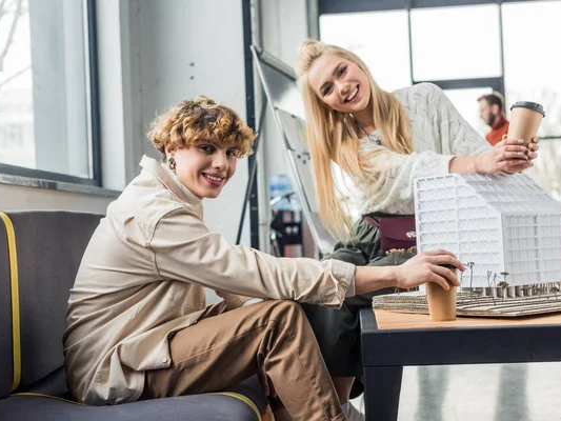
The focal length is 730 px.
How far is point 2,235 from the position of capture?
4.84 feet

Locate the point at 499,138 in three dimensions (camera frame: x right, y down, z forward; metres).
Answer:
(1.66, -0.55, 5.49)

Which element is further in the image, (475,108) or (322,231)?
(475,108)

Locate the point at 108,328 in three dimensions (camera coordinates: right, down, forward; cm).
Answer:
(-35, 24, 147)

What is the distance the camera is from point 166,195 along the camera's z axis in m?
1.49

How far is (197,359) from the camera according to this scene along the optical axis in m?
1.41

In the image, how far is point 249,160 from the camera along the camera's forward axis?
340cm

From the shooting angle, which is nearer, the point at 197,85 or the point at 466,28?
the point at 197,85

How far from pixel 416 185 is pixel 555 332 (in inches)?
18.7

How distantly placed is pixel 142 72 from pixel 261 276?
236 cm

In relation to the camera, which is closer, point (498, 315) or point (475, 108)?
point (498, 315)

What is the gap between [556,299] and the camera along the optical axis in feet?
4.42

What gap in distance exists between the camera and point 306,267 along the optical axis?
4.61ft

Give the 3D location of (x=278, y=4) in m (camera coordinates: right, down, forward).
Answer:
(-0.02, -2.10, 7.41)

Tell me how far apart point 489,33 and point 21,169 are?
602 cm

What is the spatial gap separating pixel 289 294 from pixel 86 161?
6.53 ft

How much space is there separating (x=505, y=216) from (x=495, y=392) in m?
1.73

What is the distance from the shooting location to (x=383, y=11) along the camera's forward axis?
7476mm

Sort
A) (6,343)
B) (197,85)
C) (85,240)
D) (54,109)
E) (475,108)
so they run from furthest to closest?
(475,108) > (197,85) > (54,109) > (85,240) > (6,343)

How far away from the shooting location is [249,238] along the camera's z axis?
3331mm

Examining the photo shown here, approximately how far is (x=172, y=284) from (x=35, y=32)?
1.58m

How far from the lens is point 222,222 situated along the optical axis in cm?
346

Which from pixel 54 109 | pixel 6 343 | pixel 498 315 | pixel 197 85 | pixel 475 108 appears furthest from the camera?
pixel 475 108
